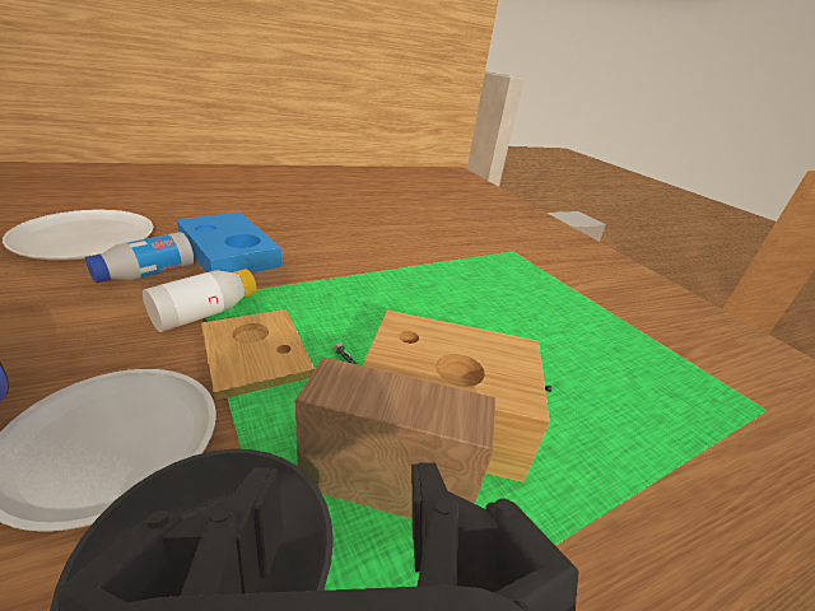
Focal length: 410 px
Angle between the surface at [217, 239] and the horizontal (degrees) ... 0
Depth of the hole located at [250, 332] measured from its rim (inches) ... 0.3
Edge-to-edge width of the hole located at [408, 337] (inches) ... 0.7
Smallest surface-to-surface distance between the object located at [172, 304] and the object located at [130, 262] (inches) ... 3.1
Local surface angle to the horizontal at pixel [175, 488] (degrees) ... 74
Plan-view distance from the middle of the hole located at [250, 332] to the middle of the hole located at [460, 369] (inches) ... 8.3
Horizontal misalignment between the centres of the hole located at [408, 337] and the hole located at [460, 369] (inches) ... 2.1
